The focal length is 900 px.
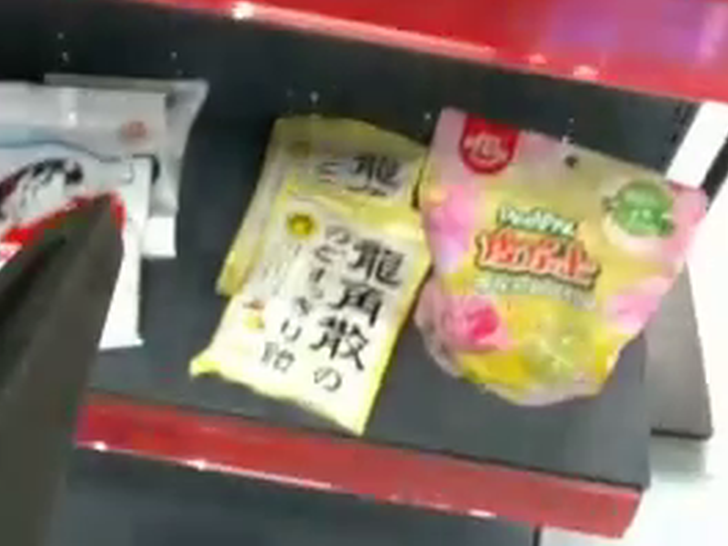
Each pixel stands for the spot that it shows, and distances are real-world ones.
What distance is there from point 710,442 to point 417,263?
697 millimetres

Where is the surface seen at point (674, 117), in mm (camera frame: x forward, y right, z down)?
(738, 258, -128)

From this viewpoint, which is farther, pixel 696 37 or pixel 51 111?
pixel 51 111

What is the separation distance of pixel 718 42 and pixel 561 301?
0.31 metres

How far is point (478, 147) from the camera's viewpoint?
566mm

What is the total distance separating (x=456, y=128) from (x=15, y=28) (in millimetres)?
435

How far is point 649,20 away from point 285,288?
0.42 metres

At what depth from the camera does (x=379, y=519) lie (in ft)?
3.32

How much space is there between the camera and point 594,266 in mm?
570

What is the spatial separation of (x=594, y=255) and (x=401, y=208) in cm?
20.9

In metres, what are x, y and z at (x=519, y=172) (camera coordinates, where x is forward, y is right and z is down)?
(0.563, 0.099, -0.062)

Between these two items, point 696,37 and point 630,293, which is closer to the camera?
point 696,37

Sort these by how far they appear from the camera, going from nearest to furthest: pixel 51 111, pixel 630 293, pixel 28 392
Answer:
pixel 28 392
pixel 630 293
pixel 51 111

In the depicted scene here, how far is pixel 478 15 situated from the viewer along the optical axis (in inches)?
12.02

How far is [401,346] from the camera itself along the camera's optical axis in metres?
0.69

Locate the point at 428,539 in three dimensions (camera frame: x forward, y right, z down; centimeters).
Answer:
(100.4, 7.5, 29.5)

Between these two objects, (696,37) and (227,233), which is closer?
(696,37)

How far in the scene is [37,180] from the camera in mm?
692

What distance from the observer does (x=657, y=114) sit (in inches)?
29.13

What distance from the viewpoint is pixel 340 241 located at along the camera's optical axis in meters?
0.71

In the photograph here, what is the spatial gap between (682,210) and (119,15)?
481mm

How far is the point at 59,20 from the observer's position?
0.77m

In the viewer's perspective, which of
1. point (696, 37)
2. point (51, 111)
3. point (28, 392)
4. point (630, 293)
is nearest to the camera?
point (28, 392)
